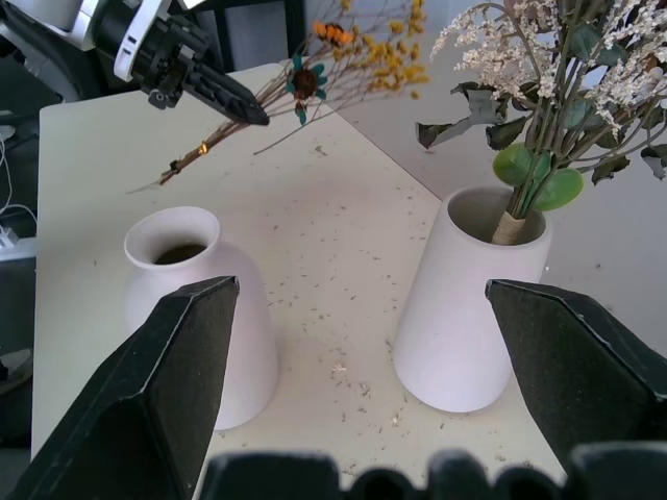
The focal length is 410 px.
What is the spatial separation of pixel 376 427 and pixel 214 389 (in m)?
0.22

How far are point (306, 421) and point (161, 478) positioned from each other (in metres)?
0.23

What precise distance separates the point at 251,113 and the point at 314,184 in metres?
0.18

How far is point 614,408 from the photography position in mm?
63

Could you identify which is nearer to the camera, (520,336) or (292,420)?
(520,336)

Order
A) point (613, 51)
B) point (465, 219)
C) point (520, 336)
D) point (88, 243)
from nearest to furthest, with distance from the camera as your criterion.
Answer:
point (520, 336), point (613, 51), point (465, 219), point (88, 243)

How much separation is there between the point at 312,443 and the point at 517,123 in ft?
0.73

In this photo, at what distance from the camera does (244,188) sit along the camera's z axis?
48.0 cm

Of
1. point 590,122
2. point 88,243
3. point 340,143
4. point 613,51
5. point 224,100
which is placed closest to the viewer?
point 613,51

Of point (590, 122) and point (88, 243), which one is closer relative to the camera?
point (590, 122)

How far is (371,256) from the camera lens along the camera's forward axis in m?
0.40

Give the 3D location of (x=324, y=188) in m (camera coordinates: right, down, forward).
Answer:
(-0.004, -0.071, 0.481)

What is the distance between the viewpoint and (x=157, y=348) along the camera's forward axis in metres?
0.07

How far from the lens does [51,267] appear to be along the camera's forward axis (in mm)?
389

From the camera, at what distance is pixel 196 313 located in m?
0.08

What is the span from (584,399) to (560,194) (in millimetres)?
163

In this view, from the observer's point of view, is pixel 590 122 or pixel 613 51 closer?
pixel 613 51

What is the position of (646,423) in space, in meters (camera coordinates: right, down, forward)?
(0.046, 0.025, 0.058)

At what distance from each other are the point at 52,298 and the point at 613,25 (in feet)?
1.39

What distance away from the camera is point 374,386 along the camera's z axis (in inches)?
11.74

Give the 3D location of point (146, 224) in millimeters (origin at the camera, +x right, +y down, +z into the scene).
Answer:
(-96, -13, 216)

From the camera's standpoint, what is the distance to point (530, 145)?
0.618ft

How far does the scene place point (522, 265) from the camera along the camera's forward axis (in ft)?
0.66
